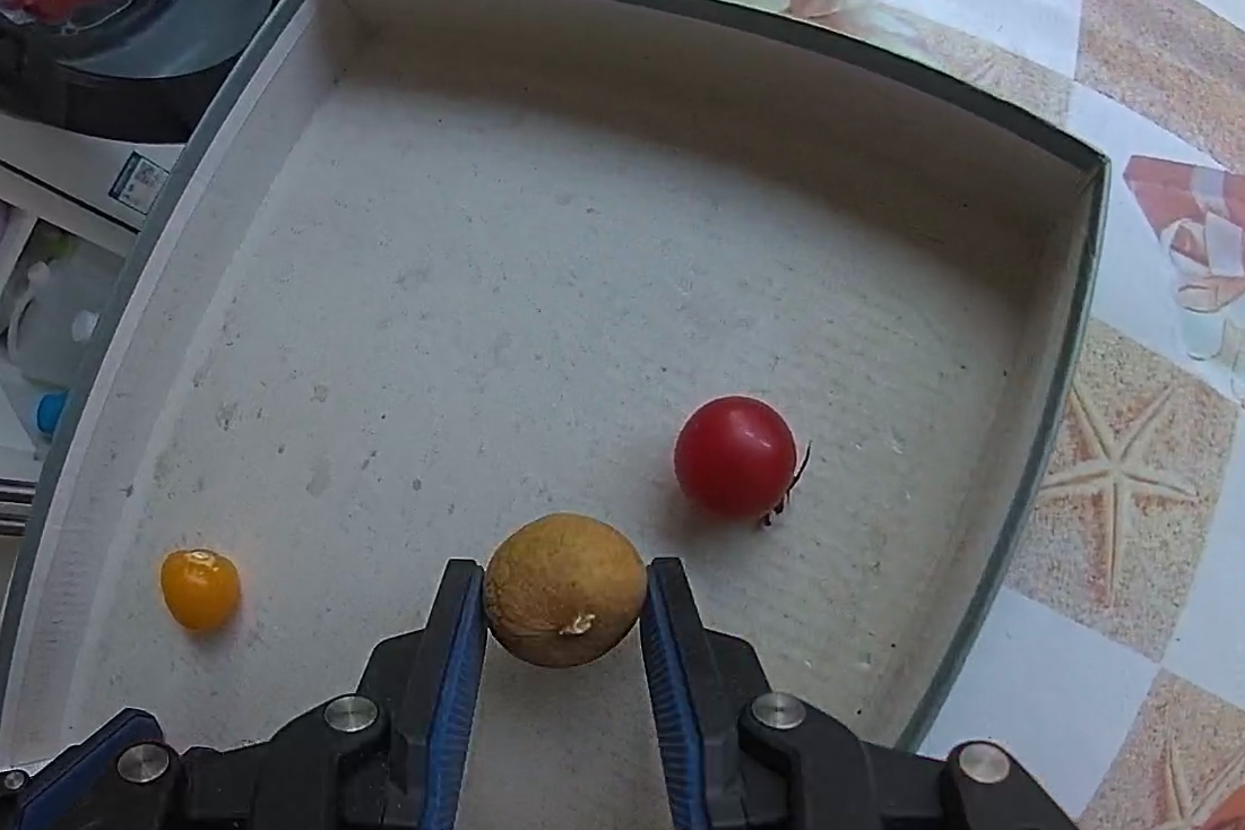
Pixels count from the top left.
Were the yellow tomato near (200, 588) swapped with the tan round fruit near (564, 591), would the yellow tomato near (200, 588) move toward the right side of the frame?

Yes.

A crop window starts centred on the image; to move it farther from the shallow white box near (1069, 267), should it slide right or left?

Left.

Leaving out the nearer of the tan round fruit near (564, 591) and the yellow tomato near (200, 588) to the camera, is the yellow tomato near (200, 588) the one left?

Yes.

To tow the yellow tomato near (200, 588) closer to the centre of the photo, which side of it should the rope be tied to, left or right?

Right.

Assuming identical actual sizes, which would cover more pixels: the tan round fruit near (564, 591) or the yellow tomato near (200, 588)?

The tan round fruit.

